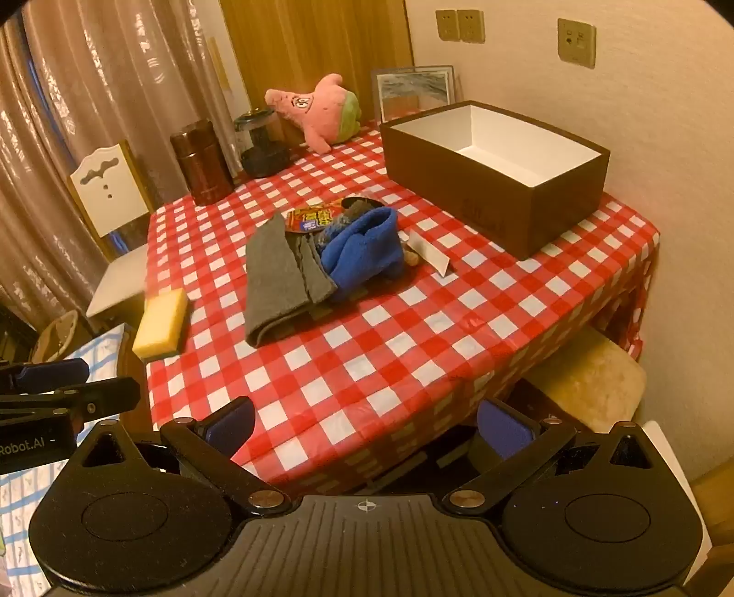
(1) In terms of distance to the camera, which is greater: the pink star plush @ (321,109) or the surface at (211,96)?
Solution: Farther: the surface at (211,96)
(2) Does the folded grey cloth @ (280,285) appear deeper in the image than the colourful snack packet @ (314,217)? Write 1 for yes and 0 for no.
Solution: 0
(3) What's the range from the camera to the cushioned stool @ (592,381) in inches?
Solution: Estimated at 19.8 inches.
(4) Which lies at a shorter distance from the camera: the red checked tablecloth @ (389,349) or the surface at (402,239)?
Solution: The closer one is the red checked tablecloth @ (389,349).
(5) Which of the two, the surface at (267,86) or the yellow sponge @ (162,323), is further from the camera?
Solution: The surface at (267,86) is farther.
